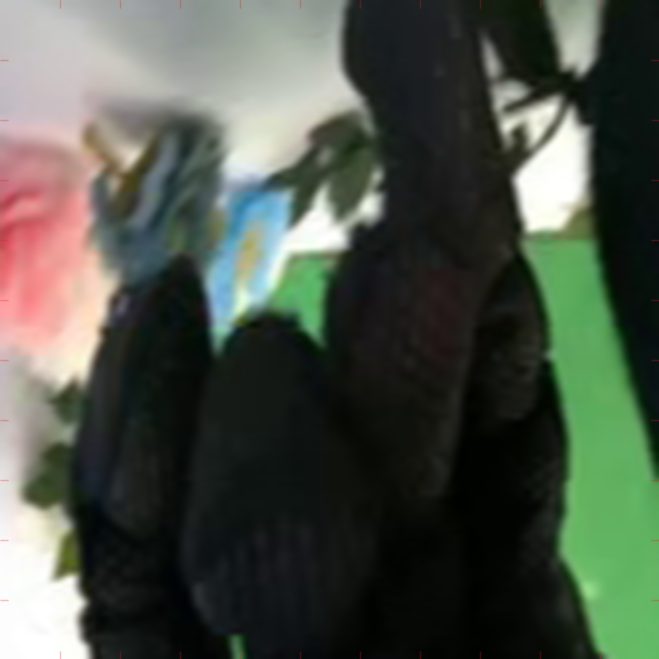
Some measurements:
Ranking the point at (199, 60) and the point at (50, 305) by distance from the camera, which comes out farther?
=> The point at (50, 305).
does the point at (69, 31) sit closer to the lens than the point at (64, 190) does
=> Yes.
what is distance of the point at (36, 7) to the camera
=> 4.4 inches.
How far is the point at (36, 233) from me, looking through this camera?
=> 6.6 inches.
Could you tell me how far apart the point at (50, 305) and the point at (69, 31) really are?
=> 2.8 inches.
